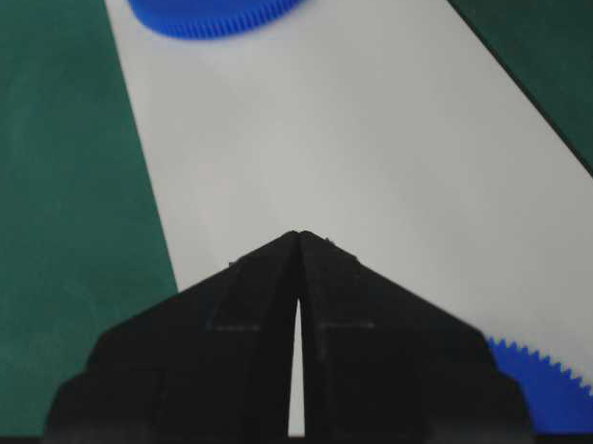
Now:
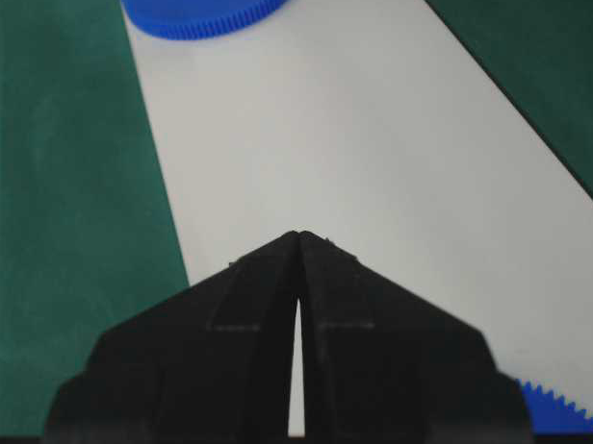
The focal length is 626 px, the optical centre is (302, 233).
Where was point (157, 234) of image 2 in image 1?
[141, 224]
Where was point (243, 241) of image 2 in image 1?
[230, 232]
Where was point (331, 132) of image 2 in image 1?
[322, 116]
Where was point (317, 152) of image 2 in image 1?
[307, 137]
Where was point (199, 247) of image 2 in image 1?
[185, 238]
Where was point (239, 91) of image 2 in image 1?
[225, 72]
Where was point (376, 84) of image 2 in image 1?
[369, 64]
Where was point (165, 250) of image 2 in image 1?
[149, 241]
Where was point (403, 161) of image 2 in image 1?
[397, 147]
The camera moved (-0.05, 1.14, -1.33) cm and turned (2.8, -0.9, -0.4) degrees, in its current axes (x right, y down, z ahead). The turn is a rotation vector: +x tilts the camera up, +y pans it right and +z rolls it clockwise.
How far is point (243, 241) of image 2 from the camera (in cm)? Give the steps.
Match in image 1: (230, 232)
Lens distortion: small
With the camera's turn undone = (230, 232) rotated by (-2.8, 0.9, 0.4) degrees = (240, 262)
Shift in y = 262 - 241 = 21 px
Pixels from centre = 262 - 233 = 29 px
Depth = (focal length · move down - pixels from centre · move ahead) / shift = (626 · 1.14 - 29 · (-1.33)) / 21 = (713.64 - (-38.57)) / 21 = 752.21 / 21 = 35.8 cm
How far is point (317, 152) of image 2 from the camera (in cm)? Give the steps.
Match in image 1: (307, 137)
Lens distortion: small
With the camera's turn undone = (307, 137) rotated by (-2.8, 0.9, 0.4) degrees = (317, 168)
Shift in y = 168 - 152 = 16 px
Pixels from centre = 168 - 233 = -65 px
Depth = (focal length · move down - pixels from centre · move ahead) / shift = (626 · 1.14 - (-65) · (-1.33)) / 16 = (713.64 - 86.45) / 16 = 627.19 / 16 = 39.2 cm
